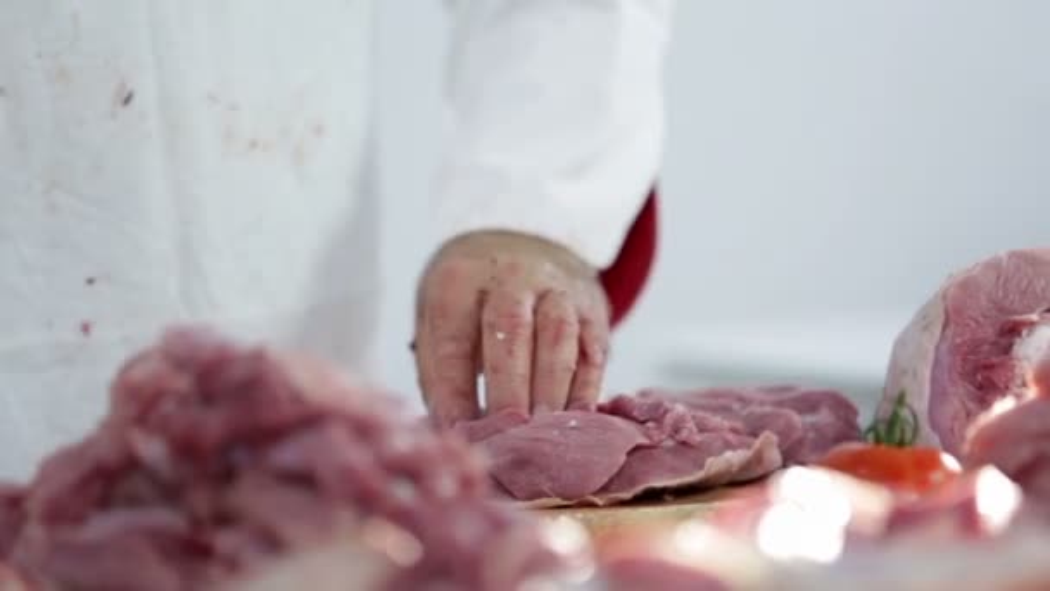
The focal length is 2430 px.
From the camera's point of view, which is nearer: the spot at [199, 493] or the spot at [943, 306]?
The spot at [199, 493]

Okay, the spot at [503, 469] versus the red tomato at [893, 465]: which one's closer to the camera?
The red tomato at [893, 465]

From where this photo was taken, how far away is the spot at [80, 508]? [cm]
Around 94.5 cm

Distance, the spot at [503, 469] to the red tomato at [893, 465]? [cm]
Around 42.2 cm

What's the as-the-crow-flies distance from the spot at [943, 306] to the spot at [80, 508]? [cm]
Around 71.3 cm

